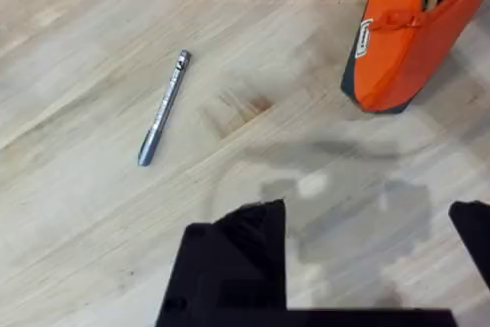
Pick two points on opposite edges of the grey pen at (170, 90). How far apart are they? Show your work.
Physical size ≈ 14.3 cm
Opposite edges: (141, 165), (187, 50)
Apparent size = √((187 - 141)² + (165 - 50)²) = 124 px
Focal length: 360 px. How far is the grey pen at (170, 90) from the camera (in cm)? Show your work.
Depth = focal length × physical size / apparent size = 360 × 14.3 / 124 = 41.5 cm
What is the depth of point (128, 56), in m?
0.428
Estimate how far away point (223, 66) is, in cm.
42.3
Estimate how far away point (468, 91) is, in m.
0.411
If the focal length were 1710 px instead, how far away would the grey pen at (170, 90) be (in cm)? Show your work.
Depth = focal length × physical size / apparent size = 1710 × 14.3 / 124 = 197.2 cm
